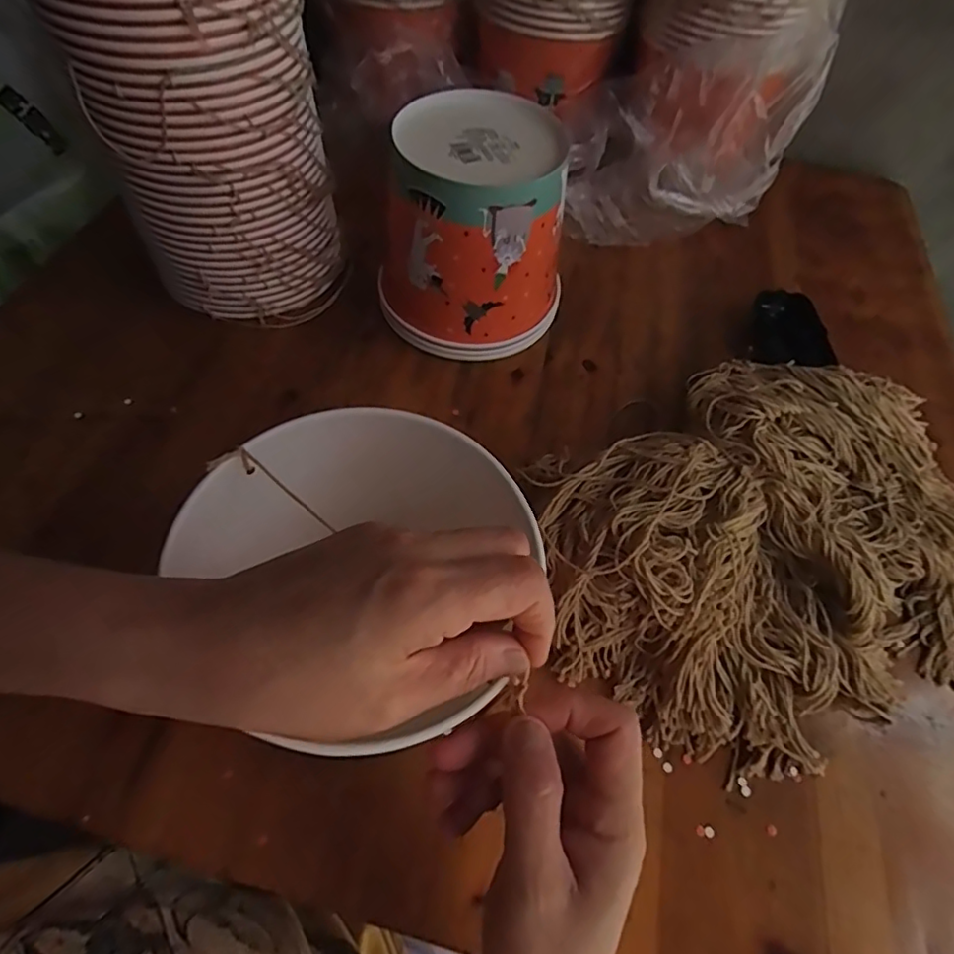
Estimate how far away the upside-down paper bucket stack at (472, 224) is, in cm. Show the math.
Endpoints: (472, 89), (472, 360)
Actual span ≈ 22.4 cm
Span in pixels = 360 − 89 = 271 px
Focal length ≈ 580 px
Depth = focal length × actual span ÷ span in pixels = 580 × 22.4 ÷ 271 = 47.9 cm
